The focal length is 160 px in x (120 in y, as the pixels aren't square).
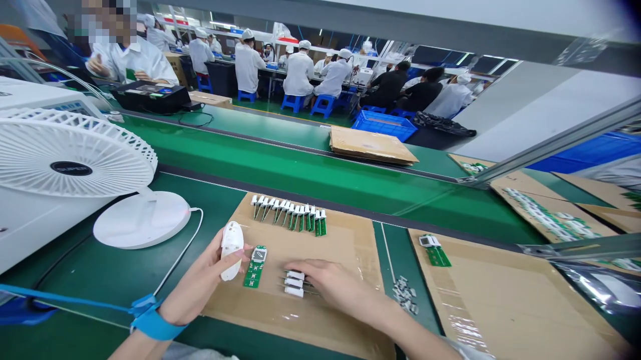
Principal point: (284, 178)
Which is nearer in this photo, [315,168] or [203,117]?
[315,168]

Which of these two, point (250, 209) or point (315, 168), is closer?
point (250, 209)

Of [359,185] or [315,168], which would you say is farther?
[315,168]

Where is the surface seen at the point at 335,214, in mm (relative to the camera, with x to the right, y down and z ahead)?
(142, 133, 431)

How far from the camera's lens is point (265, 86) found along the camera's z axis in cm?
395.9

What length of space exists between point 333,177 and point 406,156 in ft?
1.24

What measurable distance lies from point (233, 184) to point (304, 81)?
3289 millimetres

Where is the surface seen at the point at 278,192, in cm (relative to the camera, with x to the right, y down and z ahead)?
(-1.7, 5.7, 47.6)

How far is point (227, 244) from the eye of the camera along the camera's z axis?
0.946 ft

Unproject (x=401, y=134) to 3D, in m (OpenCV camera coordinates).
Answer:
(1.290, -0.630, 1.710)

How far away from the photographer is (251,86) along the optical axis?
3.30 meters

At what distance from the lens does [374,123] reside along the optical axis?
64.46 inches

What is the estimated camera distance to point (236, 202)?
42.8 centimetres

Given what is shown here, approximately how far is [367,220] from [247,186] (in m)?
0.37

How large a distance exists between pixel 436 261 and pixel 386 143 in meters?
0.62

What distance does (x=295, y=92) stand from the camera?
9.537 feet

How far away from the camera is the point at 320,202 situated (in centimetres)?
47.2

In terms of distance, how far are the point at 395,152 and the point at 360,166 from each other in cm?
15.8

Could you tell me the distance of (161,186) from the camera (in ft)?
1.45

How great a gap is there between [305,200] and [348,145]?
0.42 m

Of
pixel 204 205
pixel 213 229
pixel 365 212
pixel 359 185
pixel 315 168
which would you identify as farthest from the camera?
pixel 315 168

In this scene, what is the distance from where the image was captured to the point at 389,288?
1.043ft

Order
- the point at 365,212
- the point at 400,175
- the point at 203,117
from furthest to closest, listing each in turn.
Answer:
1. the point at 203,117
2. the point at 400,175
3. the point at 365,212
